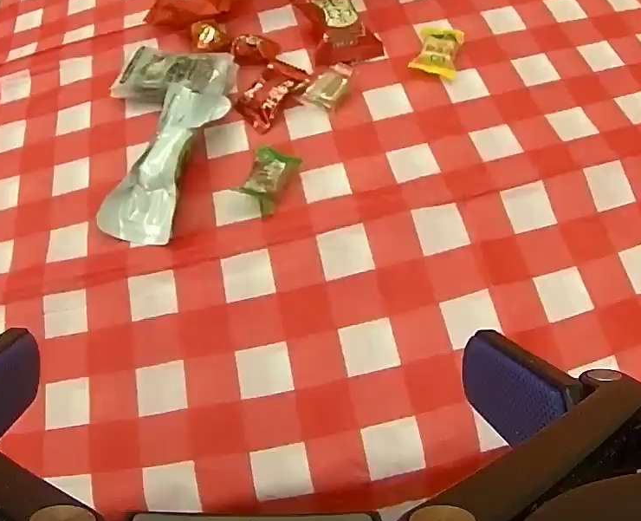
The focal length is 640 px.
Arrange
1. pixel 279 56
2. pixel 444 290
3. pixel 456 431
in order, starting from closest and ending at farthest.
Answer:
1. pixel 456 431
2. pixel 444 290
3. pixel 279 56

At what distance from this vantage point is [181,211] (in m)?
0.366

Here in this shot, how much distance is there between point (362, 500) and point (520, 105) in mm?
251

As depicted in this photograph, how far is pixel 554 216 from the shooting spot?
341mm

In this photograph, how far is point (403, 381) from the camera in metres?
0.306

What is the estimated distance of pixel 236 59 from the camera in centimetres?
42.0

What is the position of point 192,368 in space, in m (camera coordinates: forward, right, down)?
(0.318, -0.062, 0.054)

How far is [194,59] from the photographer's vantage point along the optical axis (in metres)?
0.409

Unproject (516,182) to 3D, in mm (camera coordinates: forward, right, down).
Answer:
(354, 110, -41)

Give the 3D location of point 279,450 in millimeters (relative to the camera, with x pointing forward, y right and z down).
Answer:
(295, -18, 88)

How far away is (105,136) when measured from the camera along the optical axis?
405mm

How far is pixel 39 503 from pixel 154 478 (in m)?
0.246

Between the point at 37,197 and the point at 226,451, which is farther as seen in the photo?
the point at 37,197

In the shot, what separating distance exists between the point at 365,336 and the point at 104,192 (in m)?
0.181

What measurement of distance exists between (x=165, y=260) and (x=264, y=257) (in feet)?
0.179

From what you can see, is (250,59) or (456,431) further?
(250,59)

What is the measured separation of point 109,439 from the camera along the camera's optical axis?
302mm

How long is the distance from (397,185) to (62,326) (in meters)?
0.199

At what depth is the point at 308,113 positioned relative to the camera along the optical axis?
1.312ft

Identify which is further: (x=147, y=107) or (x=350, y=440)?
(x=147, y=107)

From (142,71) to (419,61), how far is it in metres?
0.182

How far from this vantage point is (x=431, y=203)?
354 mm

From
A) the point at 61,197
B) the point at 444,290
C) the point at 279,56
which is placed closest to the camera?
the point at 444,290
